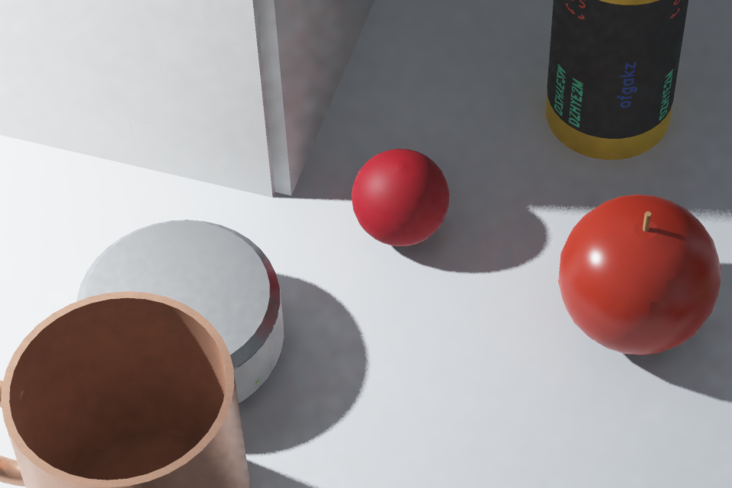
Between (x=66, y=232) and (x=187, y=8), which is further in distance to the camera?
(x=66, y=232)

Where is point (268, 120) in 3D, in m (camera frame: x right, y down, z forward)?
(-0.042, -0.053, 0.840)

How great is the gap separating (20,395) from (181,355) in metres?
0.07

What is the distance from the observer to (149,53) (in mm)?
823

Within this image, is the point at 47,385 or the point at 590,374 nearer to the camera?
the point at 47,385

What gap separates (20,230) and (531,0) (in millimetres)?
273

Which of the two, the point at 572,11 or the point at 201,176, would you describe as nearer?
the point at 572,11

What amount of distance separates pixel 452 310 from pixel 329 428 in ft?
0.26

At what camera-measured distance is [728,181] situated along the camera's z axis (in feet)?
2.88

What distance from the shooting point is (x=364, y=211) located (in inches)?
32.85

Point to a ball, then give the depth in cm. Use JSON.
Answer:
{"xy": [400, 197], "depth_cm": 82.6}

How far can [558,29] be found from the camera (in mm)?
844

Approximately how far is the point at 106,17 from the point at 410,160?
5.62 inches

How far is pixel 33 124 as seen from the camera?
88.9 cm

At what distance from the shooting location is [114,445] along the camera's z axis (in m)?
0.80

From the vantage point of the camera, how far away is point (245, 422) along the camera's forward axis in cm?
80.5

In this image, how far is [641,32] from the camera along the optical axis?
819 millimetres

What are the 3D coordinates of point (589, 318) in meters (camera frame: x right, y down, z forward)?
(0.091, 0.030, 0.790)
